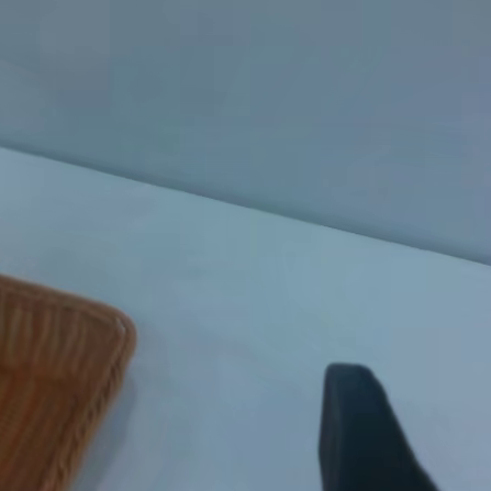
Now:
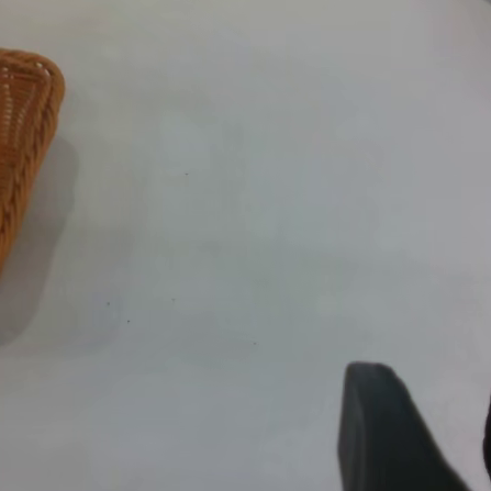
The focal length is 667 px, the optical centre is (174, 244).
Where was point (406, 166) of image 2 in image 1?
[455, 456]
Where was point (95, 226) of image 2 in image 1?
[141, 473]
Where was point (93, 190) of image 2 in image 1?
[146, 432]
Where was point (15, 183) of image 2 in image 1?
[75, 442]
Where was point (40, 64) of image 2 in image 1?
[118, 319]
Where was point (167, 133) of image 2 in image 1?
[224, 381]
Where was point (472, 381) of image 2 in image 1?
out of view
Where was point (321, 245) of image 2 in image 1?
out of view
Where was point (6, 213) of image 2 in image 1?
[61, 474]
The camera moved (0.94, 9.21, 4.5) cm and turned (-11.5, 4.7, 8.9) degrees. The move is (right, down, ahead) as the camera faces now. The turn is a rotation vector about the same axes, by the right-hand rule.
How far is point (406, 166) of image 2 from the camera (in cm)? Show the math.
Match in image 1: (455, 456)
Lens distortion: small
Corrected for the turn = (455, 456) rotated by (11.5, -4.7, -8.9) degrees = (401, 274)
Shift in y = 274 - 166 = 108 px
Pixels from centre = 274 - 244 = 30 px
Depth = (focal length × move down - pixels from centre × move ahead) / shift = (667 × 9.21 - 30 × 4.5) / 108 = (6143.07 - 135) / 108 = 6008.07 / 108 = 55.6 cm
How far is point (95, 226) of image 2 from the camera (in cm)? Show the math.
Match in image 1: (141, 473)
Lens distortion: small
Corrected for the turn = (141, 473) rotated by (11.5, -4.7, -8.9) degrees = (113, 339)
Shift in y = 339 - 226 = 113 px
Pixels from centre = 339 - 244 = 95 px
Depth = (focal length × move down - pixels from centre × move ahead) / shift = (667 × 9.21 - 95 × 4.5) / 113 = (6143.07 - 427.5) / 113 = 5715.57 / 113 = 50.6 cm
